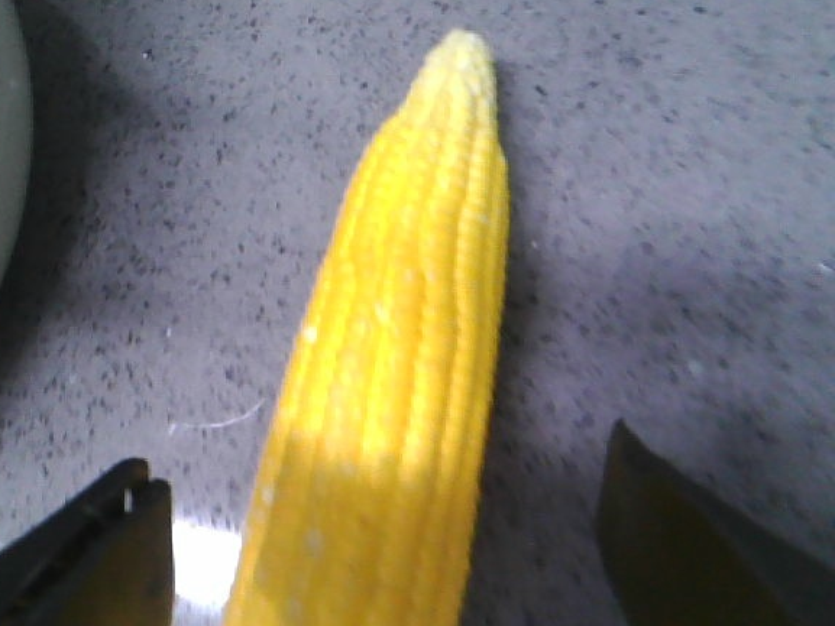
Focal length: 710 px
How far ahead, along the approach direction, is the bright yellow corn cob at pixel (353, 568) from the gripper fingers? 1.6 cm ahead.
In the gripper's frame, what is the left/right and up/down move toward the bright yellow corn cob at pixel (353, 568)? The gripper should go 0.6 cm left and 2.6 cm down.
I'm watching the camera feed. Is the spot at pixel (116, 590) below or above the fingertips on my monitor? In the photo, the spot at pixel (116, 590) is below the fingertips.
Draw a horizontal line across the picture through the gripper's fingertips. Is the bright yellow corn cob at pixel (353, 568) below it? Yes.
